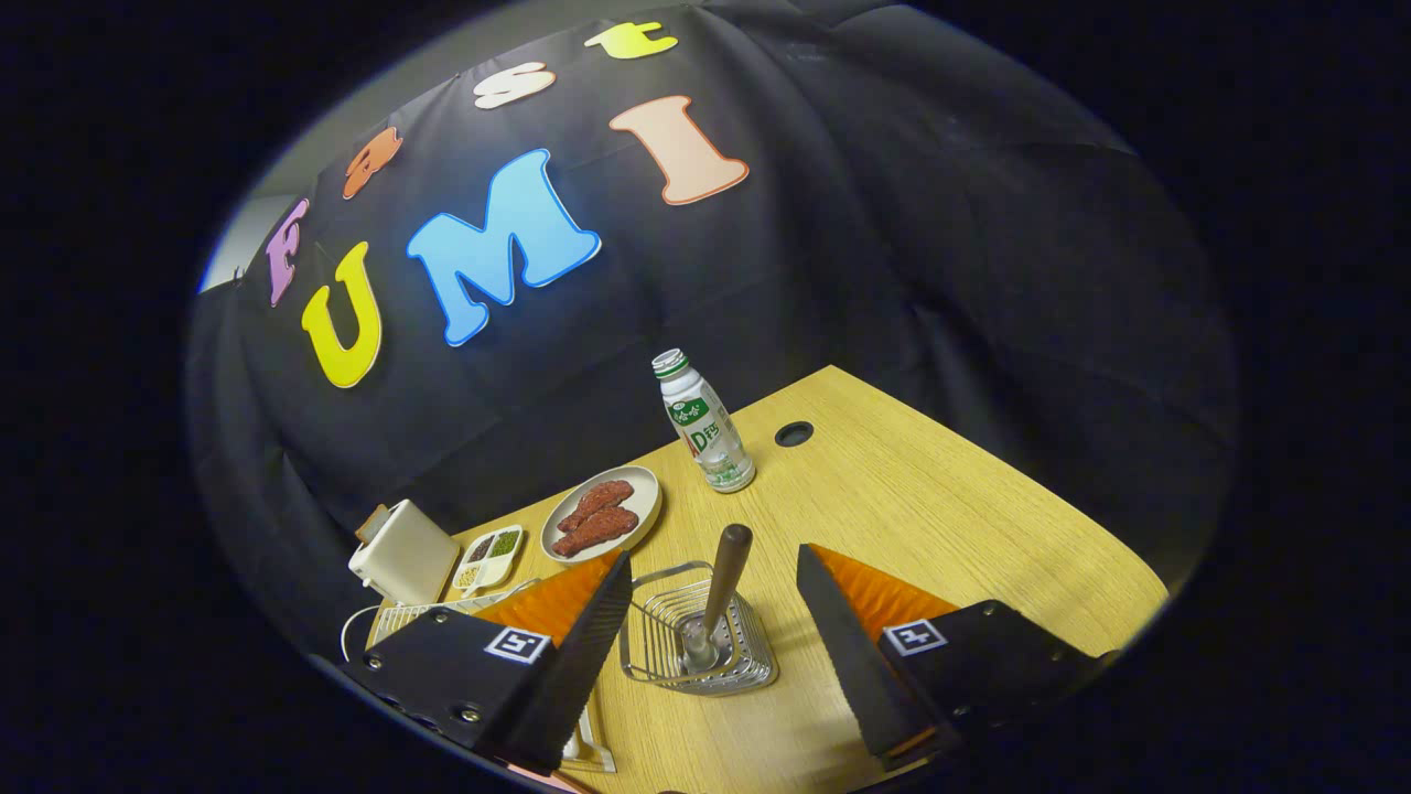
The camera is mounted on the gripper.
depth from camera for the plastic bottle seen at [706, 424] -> About 39.6 cm.
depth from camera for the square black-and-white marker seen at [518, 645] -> About 5.9 cm.
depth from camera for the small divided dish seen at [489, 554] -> About 48.4 cm.
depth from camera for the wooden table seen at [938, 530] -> About 25.0 cm.
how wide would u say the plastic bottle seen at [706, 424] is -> About 6.3 cm.
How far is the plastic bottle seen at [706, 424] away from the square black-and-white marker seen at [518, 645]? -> About 34.2 cm.
